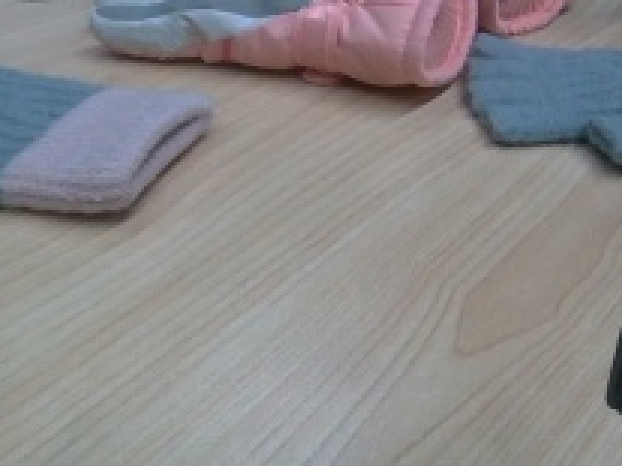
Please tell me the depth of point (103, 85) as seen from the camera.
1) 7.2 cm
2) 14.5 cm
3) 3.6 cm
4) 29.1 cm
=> 4
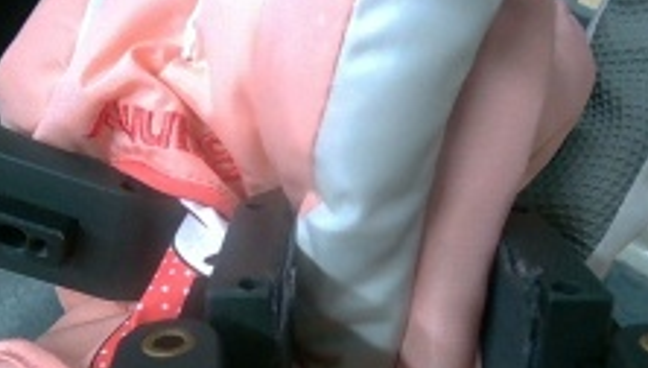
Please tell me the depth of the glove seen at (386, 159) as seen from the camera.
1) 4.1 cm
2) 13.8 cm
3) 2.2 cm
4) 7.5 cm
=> 4
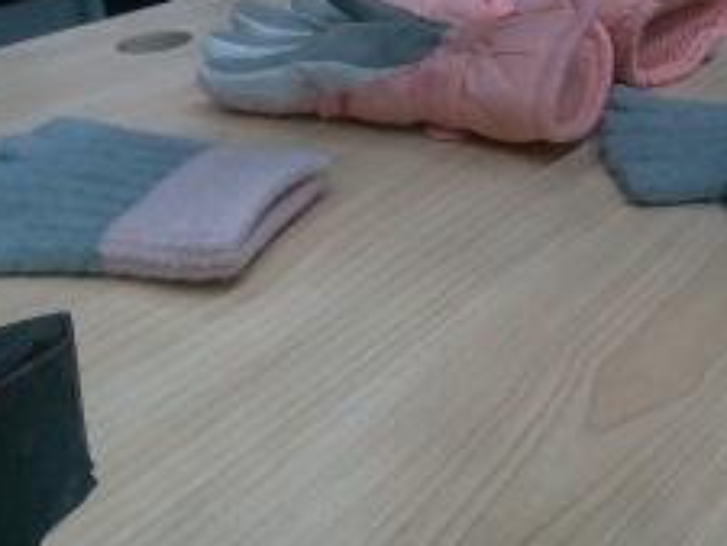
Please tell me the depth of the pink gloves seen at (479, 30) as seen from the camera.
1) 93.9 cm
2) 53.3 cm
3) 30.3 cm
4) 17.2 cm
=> 3
